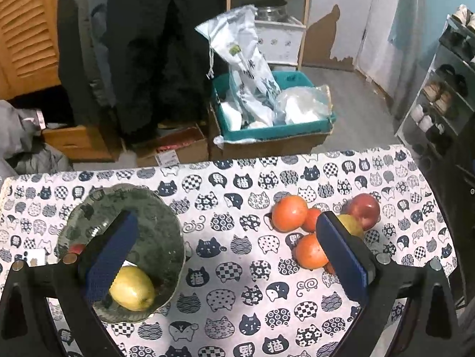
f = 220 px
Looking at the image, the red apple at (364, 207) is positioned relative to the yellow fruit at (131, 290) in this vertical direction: up.
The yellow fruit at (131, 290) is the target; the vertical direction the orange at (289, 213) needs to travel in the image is down.
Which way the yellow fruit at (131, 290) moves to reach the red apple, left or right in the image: right.
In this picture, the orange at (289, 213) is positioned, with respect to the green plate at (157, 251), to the right.
